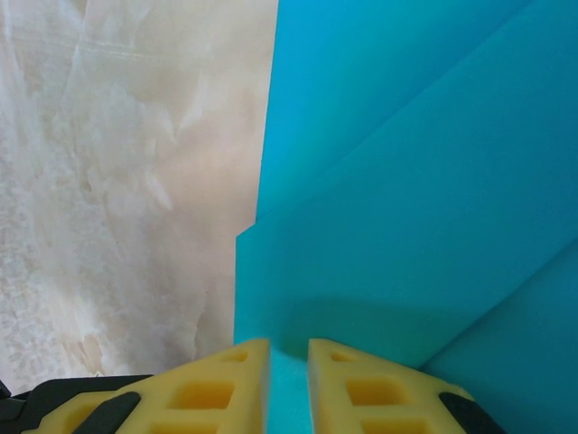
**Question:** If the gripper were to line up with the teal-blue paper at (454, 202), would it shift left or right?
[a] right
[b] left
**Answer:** a

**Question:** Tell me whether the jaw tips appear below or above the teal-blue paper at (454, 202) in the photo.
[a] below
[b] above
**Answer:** a

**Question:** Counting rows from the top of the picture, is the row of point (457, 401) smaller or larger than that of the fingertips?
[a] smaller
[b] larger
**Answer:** b

